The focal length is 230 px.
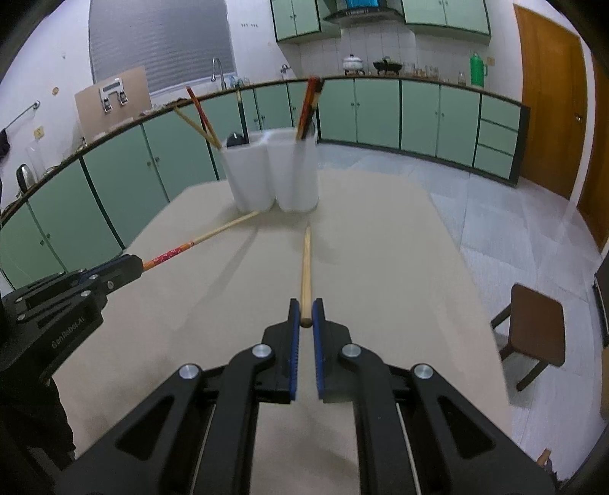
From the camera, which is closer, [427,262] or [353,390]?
[353,390]

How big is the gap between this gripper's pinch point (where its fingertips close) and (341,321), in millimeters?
100

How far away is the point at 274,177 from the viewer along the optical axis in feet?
1.12

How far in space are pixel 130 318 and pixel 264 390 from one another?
28.3 centimetres

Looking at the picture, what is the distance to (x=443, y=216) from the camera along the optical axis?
1.16 meters

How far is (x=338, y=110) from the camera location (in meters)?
2.08

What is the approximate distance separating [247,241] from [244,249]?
0.02 m

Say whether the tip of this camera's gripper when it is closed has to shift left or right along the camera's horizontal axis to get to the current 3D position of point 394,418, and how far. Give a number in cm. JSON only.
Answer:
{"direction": "right", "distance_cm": 2.3}

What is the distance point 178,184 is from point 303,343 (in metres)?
1.56

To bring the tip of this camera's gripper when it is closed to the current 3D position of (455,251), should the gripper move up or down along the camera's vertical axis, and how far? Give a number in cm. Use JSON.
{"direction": "up", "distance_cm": 3.4}

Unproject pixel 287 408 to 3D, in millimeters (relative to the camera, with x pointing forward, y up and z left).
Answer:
(157, -129, 15)

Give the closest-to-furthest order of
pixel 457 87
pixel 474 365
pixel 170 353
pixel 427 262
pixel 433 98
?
pixel 474 365 < pixel 170 353 < pixel 427 262 < pixel 457 87 < pixel 433 98

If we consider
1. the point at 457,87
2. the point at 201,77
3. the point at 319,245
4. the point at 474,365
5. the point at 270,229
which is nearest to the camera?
the point at 474,365

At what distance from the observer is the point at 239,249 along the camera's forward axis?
1.048 ft

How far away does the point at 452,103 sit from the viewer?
1.35 metres

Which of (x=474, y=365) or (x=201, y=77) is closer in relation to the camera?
(x=474, y=365)

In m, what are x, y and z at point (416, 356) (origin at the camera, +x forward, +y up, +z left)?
(0.176, -0.095, -0.099)

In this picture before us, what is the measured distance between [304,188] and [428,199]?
224 millimetres

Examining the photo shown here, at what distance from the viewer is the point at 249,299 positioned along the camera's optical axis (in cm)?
25.1

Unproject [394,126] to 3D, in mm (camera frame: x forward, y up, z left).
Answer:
(1846, 1149, -824)

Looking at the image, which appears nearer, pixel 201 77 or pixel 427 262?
pixel 427 262

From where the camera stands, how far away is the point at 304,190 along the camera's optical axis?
0.35 m

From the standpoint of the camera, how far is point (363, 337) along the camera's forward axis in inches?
7.88

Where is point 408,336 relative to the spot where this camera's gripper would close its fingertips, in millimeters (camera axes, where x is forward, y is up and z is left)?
(64, -45, -95)

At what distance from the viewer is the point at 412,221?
32.8 cm

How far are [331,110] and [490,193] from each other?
172.2cm

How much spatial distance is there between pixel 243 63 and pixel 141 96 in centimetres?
127.1
